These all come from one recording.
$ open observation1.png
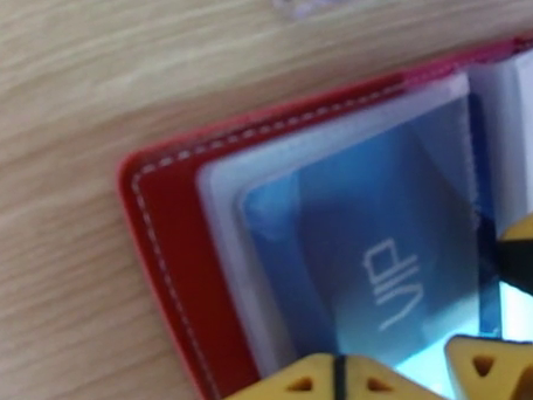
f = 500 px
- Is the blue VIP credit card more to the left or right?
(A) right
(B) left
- A
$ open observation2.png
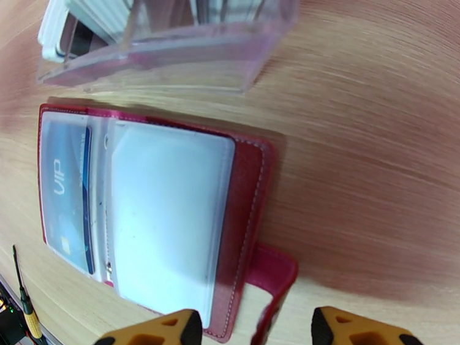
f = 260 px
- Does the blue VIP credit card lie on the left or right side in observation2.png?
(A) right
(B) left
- B
